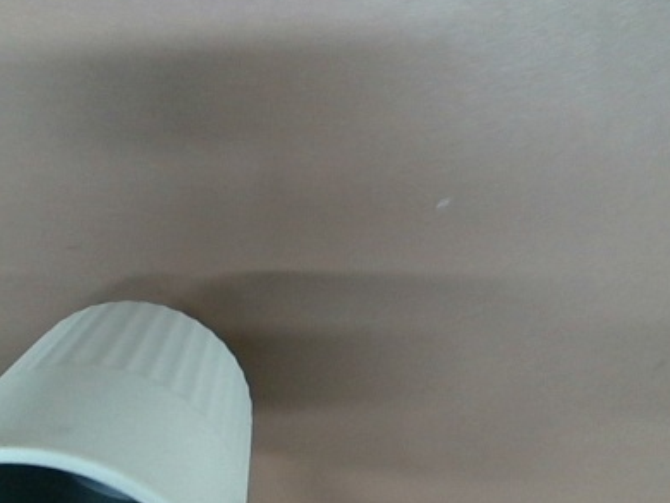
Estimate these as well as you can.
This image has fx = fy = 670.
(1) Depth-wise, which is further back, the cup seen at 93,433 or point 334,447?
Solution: Point 334,447.
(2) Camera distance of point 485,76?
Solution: About 218 millimetres.
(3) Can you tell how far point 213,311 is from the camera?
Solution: About 244 millimetres.
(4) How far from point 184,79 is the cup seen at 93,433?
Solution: About 130 millimetres.
